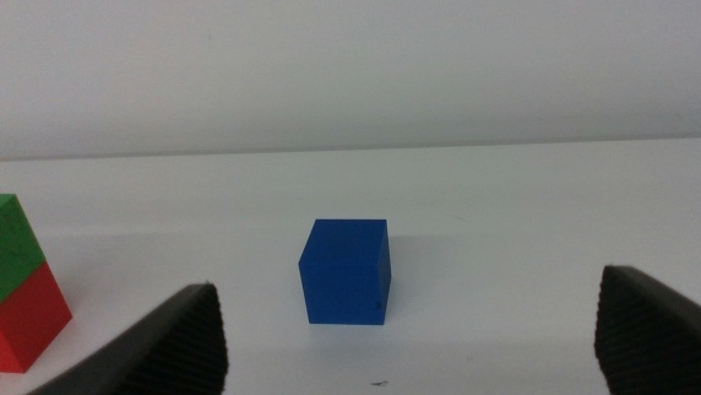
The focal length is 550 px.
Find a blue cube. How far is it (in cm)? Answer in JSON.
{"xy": [344, 260], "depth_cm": 34.3}
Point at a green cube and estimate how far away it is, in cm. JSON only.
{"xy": [22, 259], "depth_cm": 34.2}
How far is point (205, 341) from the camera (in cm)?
10.9
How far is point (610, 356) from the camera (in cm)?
11.3
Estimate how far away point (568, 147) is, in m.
0.581
